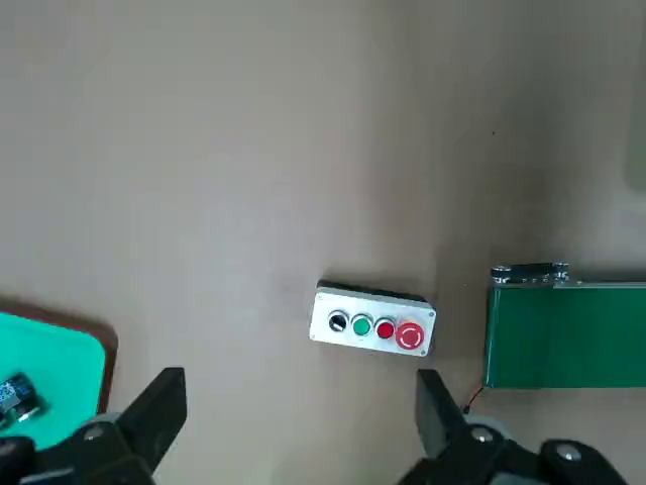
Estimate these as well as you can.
> To center the gripper on the control box at x=372, y=325, go left or right?
(1) right
(2) left
(1)
> Along the tool's pointing axis, how far past the tip is the control box at x=372, y=325?
(1) 0.378 meters
(2) 0.675 meters
(1)
